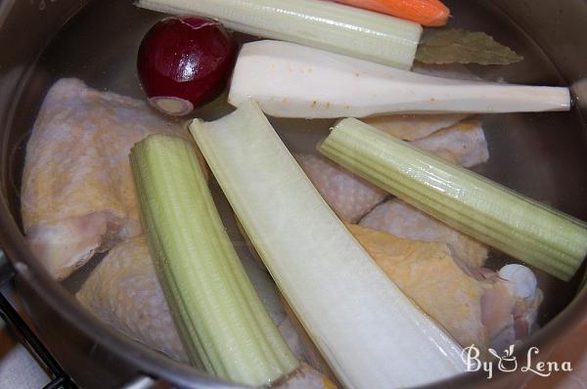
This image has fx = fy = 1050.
- The celery rib @ (x=203, y=268) or the green leaf @ (x=464, y=49): which one is nearer the camera? Use a full sentence.
- Of the two, the celery rib @ (x=203, y=268) and the green leaf @ (x=464, y=49), the one nearest the camera is the celery rib.
- How long is the white root vegetable @ (x=366, y=88) (millimetres)? Use a full sentence.
- At its longest, the white root vegetable @ (x=366, y=88) measures roughly 169 millimetres.
- distance camera the white root vegetable @ (x=366, y=88)
(in millimetres) Use a full sentence.
- Seen from the camera, the white root vegetable @ (x=366, y=88) lies at a depth of 525 millimetres.
- Not the length, the width: how wide is the celery rib @ (x=203, y=268) (millimetres)? Use a full sentence.
- In reality, the celery rib @ (x=203, y=268) is 35 millimetres wide.
